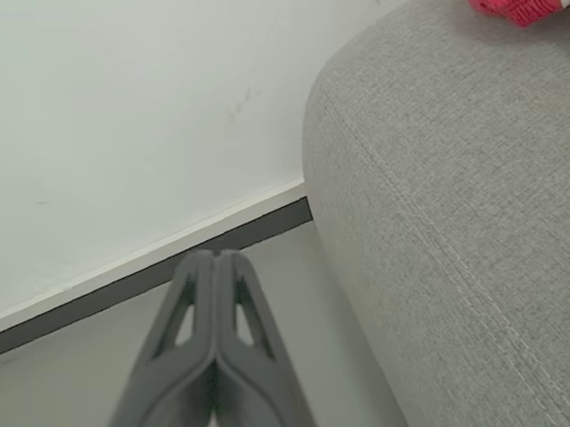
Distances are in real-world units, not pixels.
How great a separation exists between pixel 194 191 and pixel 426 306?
0.54 metres

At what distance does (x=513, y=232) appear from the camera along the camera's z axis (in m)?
0.25

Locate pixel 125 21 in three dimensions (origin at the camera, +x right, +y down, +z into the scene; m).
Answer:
(-0.181, -0.216, 0.636)

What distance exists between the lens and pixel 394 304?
0.31 metres

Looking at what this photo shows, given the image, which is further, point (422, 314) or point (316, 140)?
point (316, 140)

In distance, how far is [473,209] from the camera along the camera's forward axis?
0.27 metres

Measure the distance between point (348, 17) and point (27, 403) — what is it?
2.173 ft

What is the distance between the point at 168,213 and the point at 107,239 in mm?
96

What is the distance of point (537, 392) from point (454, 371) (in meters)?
0.04

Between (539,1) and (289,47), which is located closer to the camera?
(539,1)

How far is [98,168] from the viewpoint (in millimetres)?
726

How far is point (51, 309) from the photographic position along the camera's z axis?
82.5 cm

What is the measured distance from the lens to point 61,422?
28.18 inches

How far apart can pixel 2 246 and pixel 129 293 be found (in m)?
0.19

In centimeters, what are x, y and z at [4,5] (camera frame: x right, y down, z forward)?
(-30.4, -22.6, 59.5)

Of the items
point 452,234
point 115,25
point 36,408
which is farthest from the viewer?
point 36,408

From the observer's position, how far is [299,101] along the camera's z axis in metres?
0.74

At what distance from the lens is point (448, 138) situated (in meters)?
0.31

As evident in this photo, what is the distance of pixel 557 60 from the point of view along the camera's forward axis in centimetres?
29.9

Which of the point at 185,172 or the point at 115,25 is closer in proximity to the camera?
the point at 115,25

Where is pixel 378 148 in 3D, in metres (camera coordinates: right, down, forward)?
(0.053, -0.038, 0.350)

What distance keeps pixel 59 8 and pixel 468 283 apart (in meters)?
0.54

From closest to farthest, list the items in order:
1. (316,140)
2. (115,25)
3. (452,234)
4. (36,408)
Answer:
(452,234) < (316,140) < (115,25) < (36,408)
